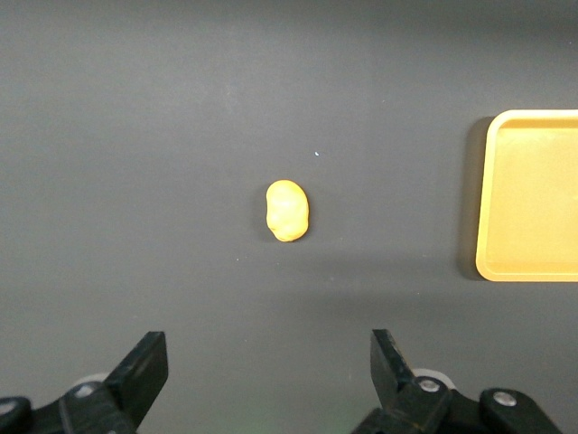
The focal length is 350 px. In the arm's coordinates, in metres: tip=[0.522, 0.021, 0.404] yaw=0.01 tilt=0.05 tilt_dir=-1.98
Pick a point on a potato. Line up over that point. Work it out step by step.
Potato: at (287, 211)
Where the gripper would land: (290, 229)
Gap right in the image: about -0.004 m
Gap up in the image: about 0.027 m
Image right, in the arm's axes = (cos(yaw), sin(yaw)) = (cos(0.01), sin(0.01)) = (1.000, 0.010)
Image up, in the arm's axes = (-sin(yaw), cos(yaw)) = (-0.010, 1.000)
Move = gap right * image right + gap up * image up = -0.004 * (1.000, 0.010) + 0.027 * (-0.010, 1.000) = (-0.004, 0.027) m
Goal = tip + move = (0.522, 0.021) + (-0.004, 0.027) = (0.518, 0.048) m
Distance to move = sqrt((-0.004)^2 + 0.027^2) = 0.027 m
Lined up before the move (within 0.02 m)? 0.027 >= 0.02, so no
